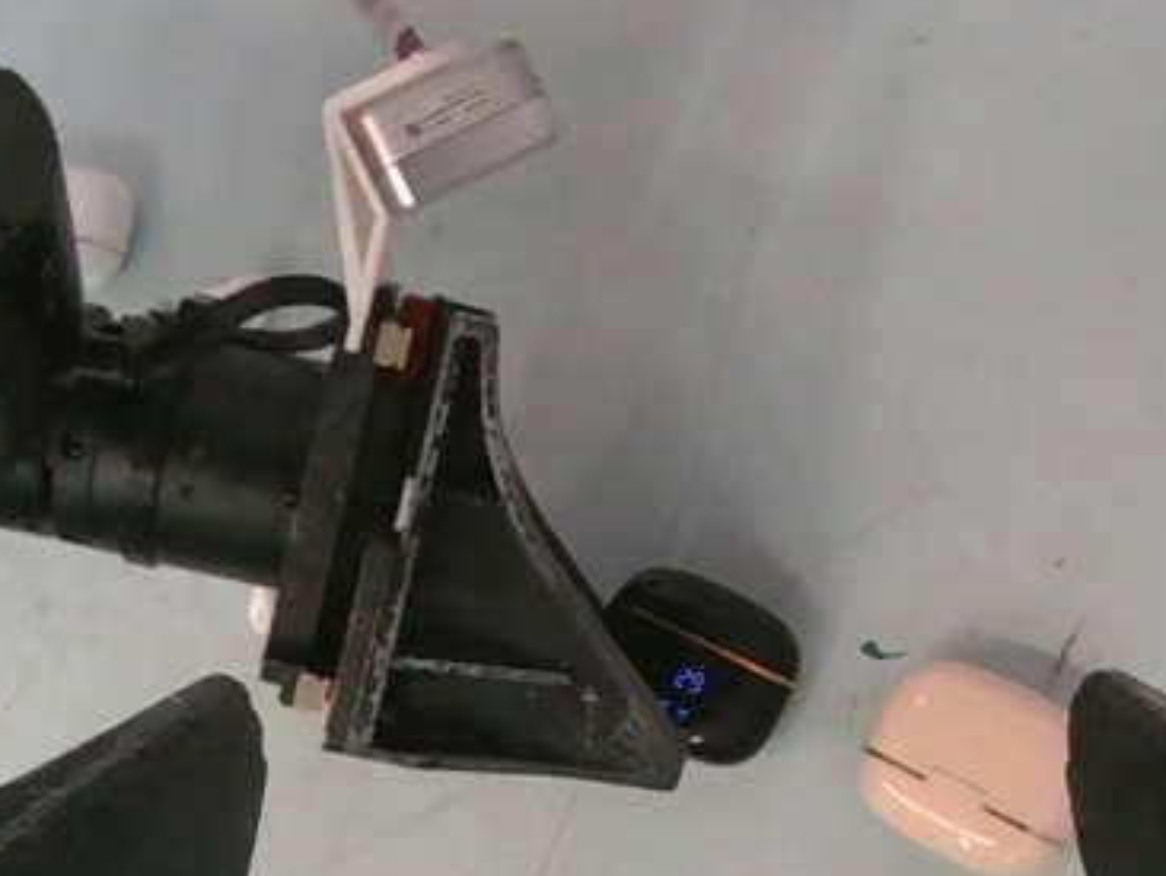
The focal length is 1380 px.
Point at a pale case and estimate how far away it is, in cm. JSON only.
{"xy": [966, 762], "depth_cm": 32.6}
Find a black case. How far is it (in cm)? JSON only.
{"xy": [712, 664], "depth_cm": 35.8}
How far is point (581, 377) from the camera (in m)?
0.416
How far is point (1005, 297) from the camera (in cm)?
37.1
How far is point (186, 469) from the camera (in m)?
0.303
